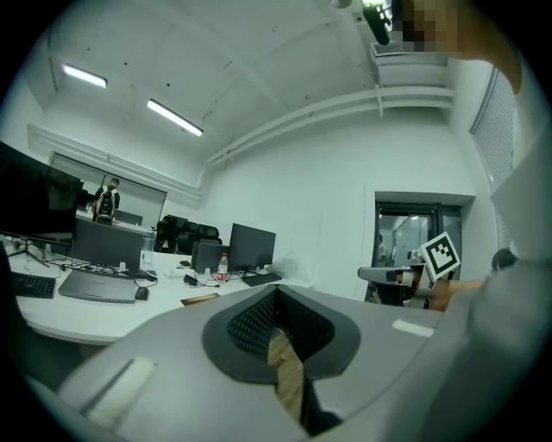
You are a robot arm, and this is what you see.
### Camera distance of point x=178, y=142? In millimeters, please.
About 2657 mm

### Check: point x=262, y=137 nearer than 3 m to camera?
Yes

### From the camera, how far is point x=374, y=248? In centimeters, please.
About 120.9 cm

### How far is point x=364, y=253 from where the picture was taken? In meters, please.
About 1.067 m

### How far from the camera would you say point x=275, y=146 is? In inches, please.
About 88.7 in

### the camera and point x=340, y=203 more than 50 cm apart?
Yes

